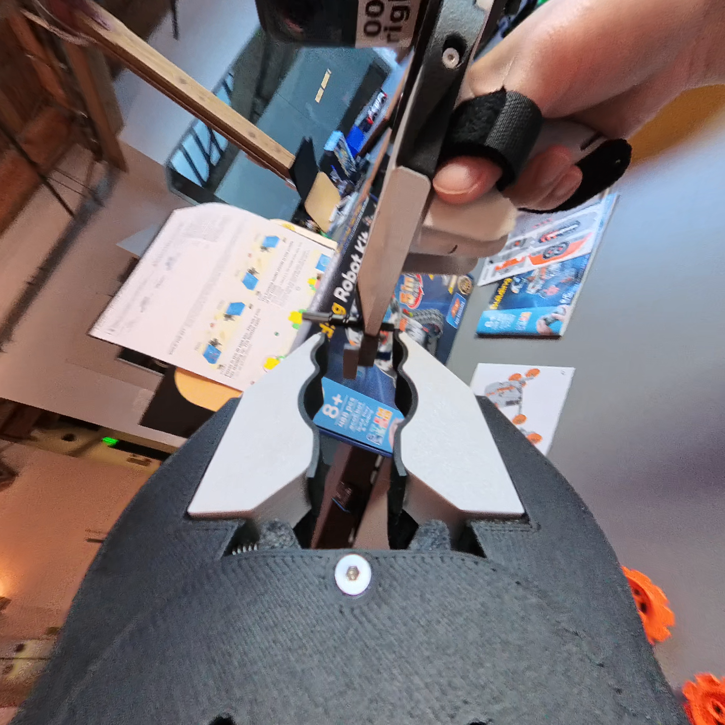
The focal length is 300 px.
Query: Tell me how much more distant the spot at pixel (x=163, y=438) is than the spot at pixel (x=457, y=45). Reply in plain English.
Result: Depth difference is 12.8 ft.
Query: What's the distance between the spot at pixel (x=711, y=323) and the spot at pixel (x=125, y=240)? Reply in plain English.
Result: 14.9 ft
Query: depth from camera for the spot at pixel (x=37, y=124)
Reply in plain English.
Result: Estimated at 9.9 ft.
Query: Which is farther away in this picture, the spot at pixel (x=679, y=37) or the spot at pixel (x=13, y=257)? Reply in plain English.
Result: The spot at pixel (x=13, y=257) is the more distant one.
